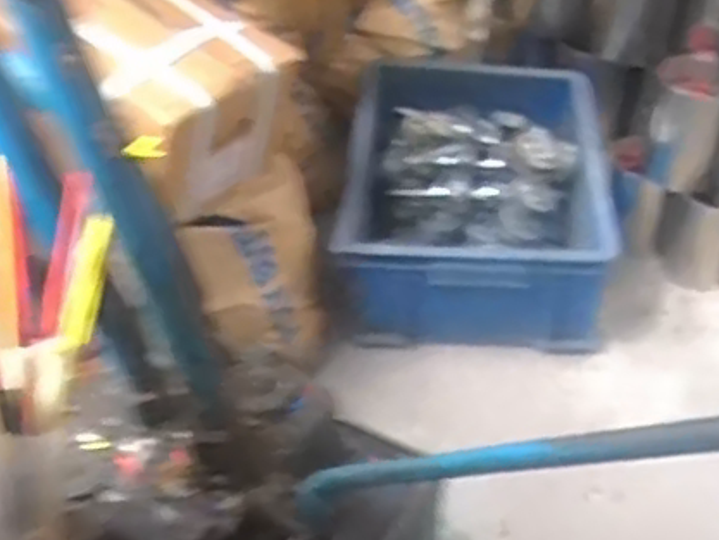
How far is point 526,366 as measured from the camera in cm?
108.5

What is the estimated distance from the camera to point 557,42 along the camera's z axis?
1350 mm

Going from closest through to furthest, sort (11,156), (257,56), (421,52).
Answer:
(11,156) < (257,56) < (421,52)

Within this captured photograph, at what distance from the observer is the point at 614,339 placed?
1.195m

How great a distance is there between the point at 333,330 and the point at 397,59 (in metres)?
0.407

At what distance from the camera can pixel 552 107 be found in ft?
4.246

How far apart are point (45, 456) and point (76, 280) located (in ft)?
0.291

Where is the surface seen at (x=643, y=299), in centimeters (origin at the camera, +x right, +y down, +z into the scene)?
(34.7, 3.6, 119.9)

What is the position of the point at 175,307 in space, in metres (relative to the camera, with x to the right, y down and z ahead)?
(-0.093, 0.019, 0.516)

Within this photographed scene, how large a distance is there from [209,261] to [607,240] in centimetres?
42.4

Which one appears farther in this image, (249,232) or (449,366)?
(449,366)

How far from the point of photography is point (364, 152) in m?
1.205

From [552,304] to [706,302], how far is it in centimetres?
24.1

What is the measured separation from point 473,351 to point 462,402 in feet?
0.268

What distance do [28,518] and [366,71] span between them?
910 millimetres

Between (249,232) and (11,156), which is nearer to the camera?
(11,156)

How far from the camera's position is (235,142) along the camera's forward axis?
3.270ft

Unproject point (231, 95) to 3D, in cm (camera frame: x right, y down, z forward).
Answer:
(-12.1, -16.6, 97.1)

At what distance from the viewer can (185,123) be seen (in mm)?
893

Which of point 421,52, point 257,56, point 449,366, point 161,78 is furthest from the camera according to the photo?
point 421,52

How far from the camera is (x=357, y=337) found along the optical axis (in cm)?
111.1

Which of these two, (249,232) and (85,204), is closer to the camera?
(85,204)

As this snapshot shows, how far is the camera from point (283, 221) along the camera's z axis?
1.057m
